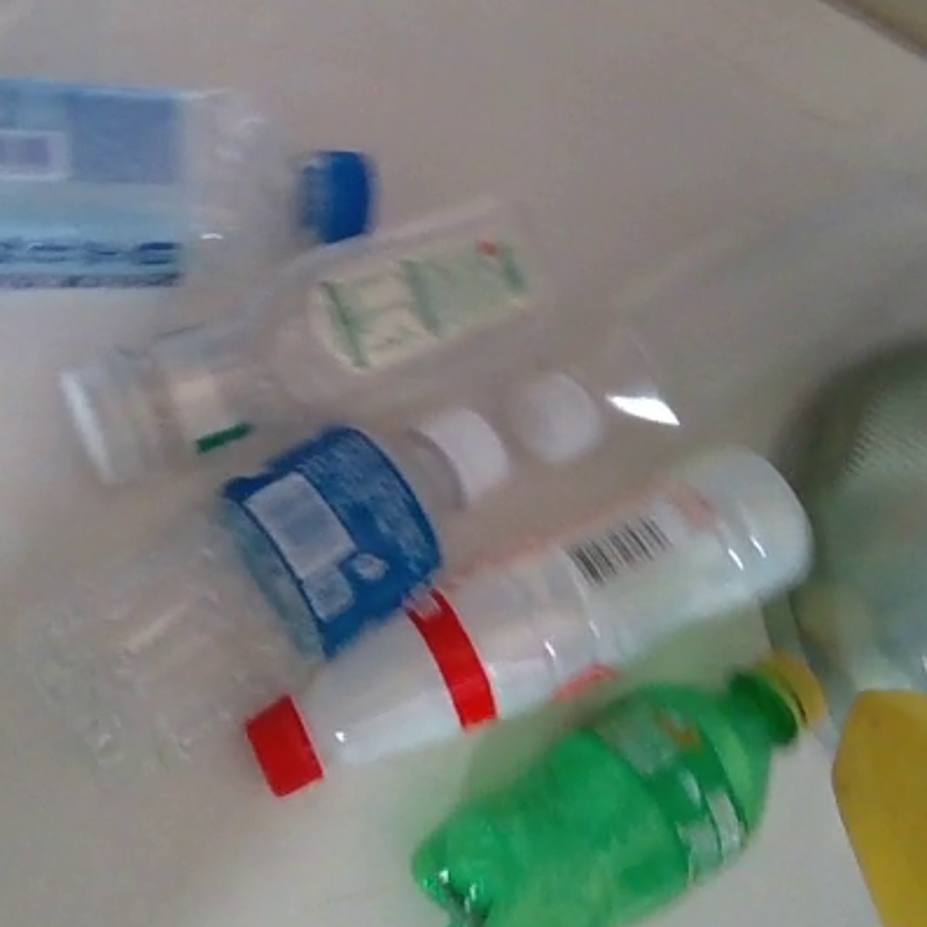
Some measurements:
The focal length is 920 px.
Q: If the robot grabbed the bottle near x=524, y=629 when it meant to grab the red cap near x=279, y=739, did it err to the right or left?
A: right
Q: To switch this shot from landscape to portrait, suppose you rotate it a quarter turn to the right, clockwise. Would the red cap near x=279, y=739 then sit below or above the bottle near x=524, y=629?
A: above
